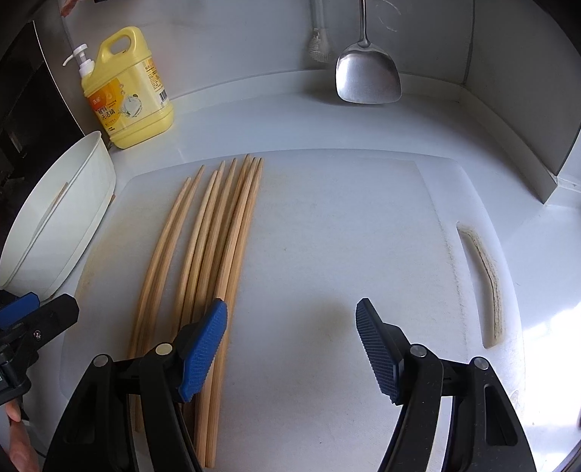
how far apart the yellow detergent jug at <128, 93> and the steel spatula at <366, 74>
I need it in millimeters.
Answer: 359 mm
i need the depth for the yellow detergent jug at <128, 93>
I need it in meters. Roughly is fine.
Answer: 0.25 m
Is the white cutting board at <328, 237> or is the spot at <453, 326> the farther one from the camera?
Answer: the white cutting board at <328, 237>
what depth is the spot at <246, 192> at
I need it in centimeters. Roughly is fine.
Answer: 18 cm
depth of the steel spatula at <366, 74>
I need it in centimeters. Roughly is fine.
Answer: 25 cm
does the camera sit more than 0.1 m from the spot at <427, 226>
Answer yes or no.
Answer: yes
